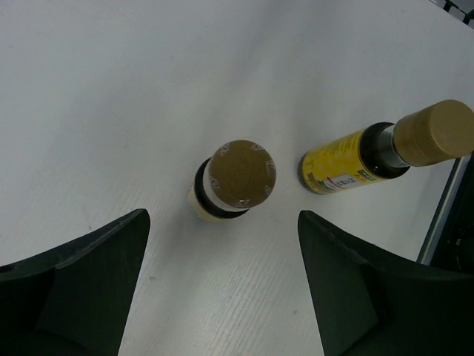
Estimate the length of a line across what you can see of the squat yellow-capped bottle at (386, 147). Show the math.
True size ≈ 3.4 cm
Opposite edges: (379, 122), (396, 176)
Size in pixels = sqrt((396 - 379)^2 + (176 - 122)^2) = 57 px
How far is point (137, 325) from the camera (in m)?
0.240
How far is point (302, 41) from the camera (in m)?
0.293
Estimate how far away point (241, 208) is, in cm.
11.6
